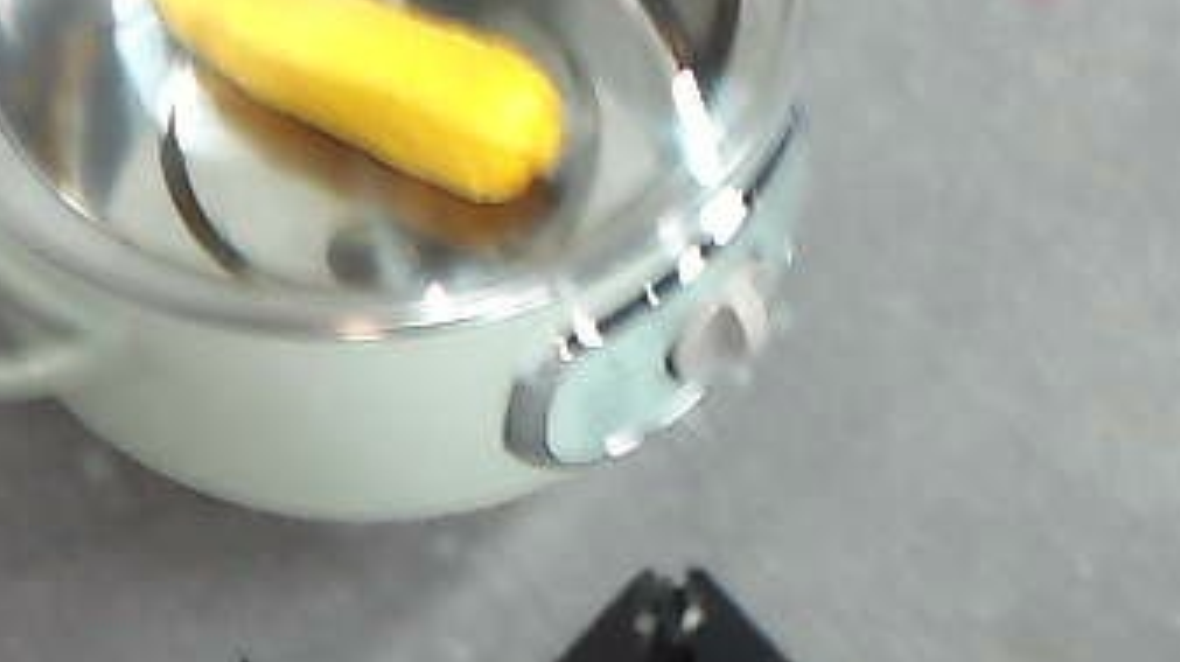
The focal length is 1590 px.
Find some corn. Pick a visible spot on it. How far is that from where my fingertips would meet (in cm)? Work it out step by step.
Where the fingertips would meet: pixel (669, 625), depth ~ 13.3 cm
Corn: pixel (453, 106), depth ~ 45.5 cm
Ahead = object depth - fingertip depth = 45.5 - 13.3 = 32.2 cm
Right of the fingertips ~ -6.2 cm
Down from the fingertips ~ -8.3 cm
Distance = sqrt(ahead**2 + right**2 + down**2) = sqrt(32.2**2 + (-6.2)**2 + (-8.3)**2) = 33.8 cm
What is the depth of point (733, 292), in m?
0.42
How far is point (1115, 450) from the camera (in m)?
0.52
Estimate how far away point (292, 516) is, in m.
0.49
